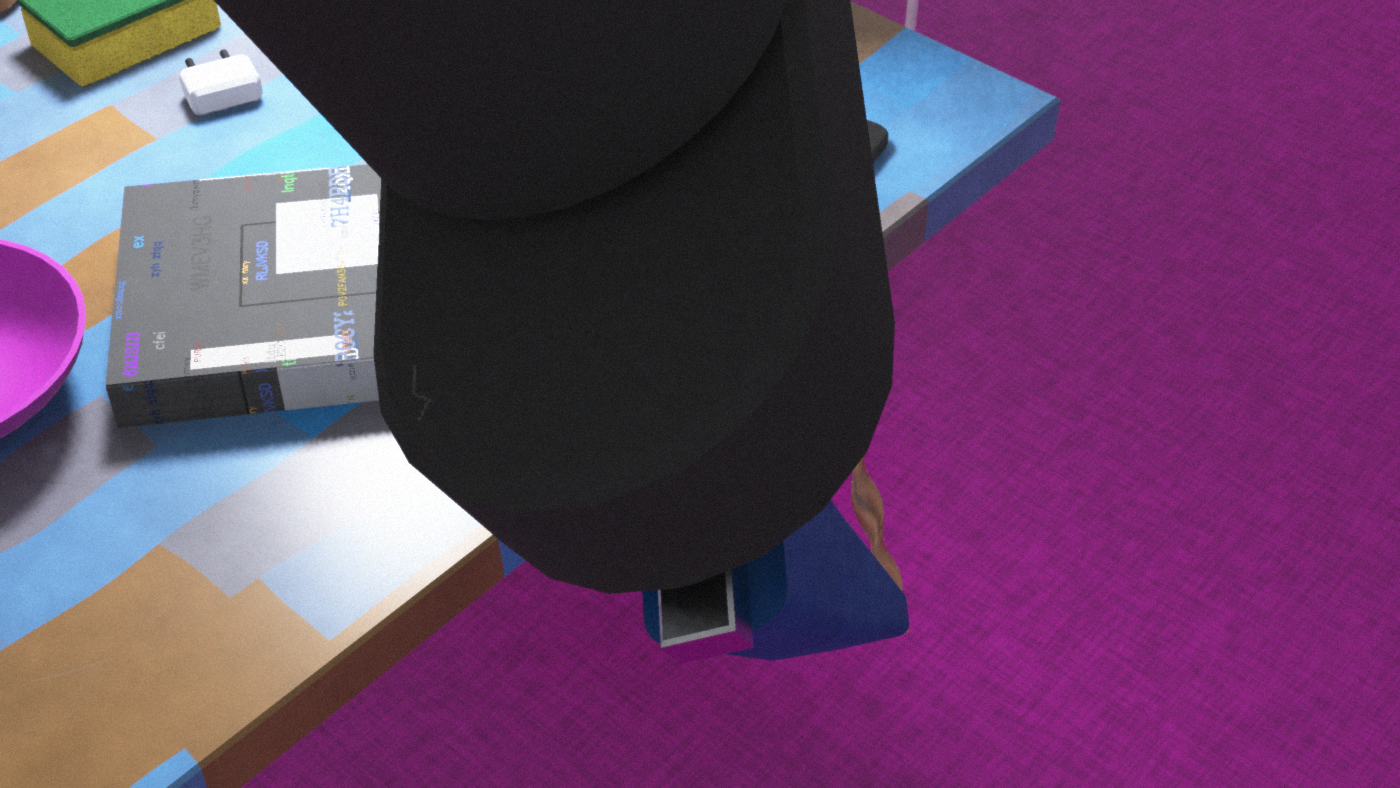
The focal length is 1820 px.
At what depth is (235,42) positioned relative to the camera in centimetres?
101.0

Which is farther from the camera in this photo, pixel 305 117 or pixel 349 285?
pixel 305 117

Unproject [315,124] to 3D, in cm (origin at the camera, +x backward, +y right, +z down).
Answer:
(-95.6, -20.2, -14.1)

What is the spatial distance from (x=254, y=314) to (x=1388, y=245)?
1.915m

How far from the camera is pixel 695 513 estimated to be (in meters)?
0.179

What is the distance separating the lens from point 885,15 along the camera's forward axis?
108.35 inches

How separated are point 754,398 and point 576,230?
3.0cm

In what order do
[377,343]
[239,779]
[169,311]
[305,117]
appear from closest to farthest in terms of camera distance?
[377,343] < [239,779] < [169,311] < [305,117]

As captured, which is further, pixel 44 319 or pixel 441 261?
pixel 44 319

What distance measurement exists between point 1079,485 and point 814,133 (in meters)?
1.930

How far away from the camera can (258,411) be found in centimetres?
80.2

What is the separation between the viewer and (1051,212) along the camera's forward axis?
241.7 cm

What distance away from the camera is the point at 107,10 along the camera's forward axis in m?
0.974

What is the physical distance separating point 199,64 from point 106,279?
0.179 m

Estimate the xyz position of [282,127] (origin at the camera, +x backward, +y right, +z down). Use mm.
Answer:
(-954, -218, -139)

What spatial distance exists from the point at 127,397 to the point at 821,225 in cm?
65.8

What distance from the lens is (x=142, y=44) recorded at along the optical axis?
0.987 m

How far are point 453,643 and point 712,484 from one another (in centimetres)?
175.6

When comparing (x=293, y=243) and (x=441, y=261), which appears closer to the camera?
(x=441, y=261)

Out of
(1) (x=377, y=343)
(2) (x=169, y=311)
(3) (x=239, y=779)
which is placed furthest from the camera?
(2) (x=169, y=311)

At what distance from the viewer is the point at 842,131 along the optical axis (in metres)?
0.196

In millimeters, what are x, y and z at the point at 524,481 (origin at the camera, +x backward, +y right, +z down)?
(-177, -17, 8)

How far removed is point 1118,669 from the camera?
1880 mm
